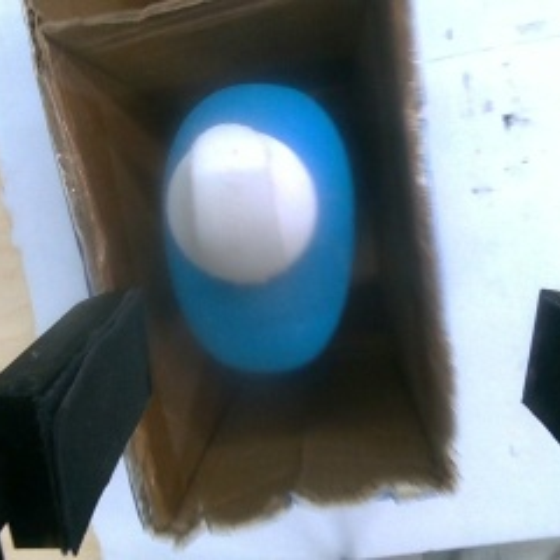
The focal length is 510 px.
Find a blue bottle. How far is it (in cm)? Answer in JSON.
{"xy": [260, 229], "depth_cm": 10.5}
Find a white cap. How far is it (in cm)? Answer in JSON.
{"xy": [241, 204], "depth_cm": 10.2}
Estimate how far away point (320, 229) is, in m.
0.12
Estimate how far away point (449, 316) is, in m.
0.30
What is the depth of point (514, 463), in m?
0.31
